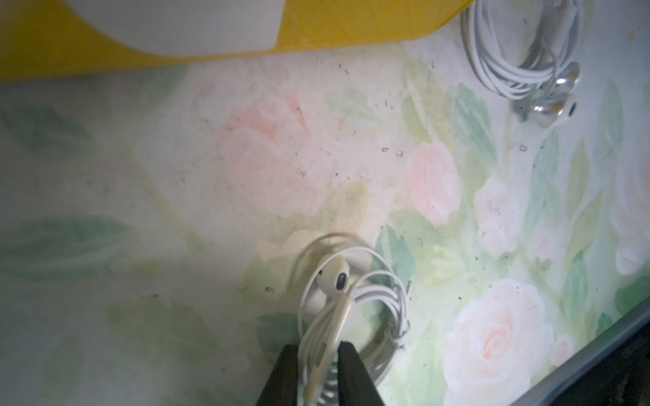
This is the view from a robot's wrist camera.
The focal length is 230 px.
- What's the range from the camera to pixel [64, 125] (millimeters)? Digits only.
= 68
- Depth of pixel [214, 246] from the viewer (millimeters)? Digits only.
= 84
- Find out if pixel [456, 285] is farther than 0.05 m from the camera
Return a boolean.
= True
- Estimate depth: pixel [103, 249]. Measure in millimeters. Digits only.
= 74
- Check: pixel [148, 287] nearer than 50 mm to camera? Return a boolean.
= False
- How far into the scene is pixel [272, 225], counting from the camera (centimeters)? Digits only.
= 8.9
